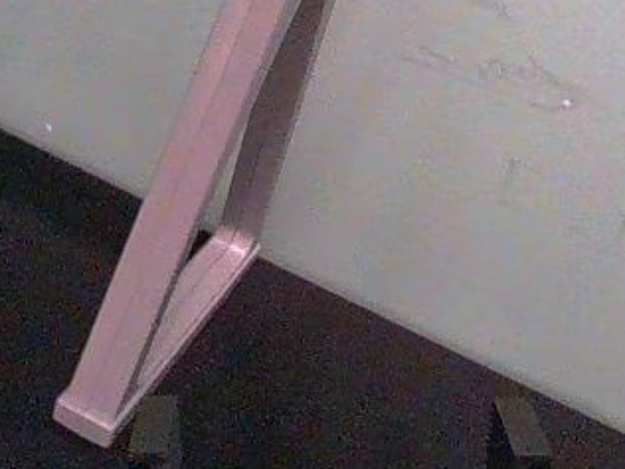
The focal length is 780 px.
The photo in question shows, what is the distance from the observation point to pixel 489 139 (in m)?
0.398

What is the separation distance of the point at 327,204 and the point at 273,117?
84 mm

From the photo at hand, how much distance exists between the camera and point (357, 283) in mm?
451

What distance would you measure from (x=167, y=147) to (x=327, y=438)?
157 millimetres

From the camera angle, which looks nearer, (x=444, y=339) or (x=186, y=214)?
(x=186, y=214)

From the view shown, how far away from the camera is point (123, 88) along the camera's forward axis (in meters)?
0.439

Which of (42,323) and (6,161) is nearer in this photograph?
(42,323)

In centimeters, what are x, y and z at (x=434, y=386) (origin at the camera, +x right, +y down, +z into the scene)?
(6.3, 7.8, 41.2)

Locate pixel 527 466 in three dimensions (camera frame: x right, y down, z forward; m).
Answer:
(0.040, 0.043, 0.148)

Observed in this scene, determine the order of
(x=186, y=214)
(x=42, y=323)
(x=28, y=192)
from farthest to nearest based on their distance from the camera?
(x=28, y=192), (x=42, y=323), (x=186, y=214)

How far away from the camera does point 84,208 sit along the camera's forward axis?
427 mm

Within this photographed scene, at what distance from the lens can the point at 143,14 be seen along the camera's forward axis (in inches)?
16.45

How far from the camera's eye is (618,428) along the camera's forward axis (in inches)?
17.60

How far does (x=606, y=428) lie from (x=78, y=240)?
0.303m

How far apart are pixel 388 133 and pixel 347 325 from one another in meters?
0.106

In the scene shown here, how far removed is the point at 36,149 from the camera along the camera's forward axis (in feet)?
1.506

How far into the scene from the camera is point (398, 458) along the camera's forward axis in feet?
1.184

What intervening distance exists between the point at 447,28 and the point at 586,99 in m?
0.076

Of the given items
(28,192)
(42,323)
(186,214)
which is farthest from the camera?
(28,192)

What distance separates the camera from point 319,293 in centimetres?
44.2

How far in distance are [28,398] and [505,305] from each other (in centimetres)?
25.2

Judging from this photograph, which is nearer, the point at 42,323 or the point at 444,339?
the point at 42,323

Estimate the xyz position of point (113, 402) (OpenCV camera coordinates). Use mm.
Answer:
(-75, 63, 298)
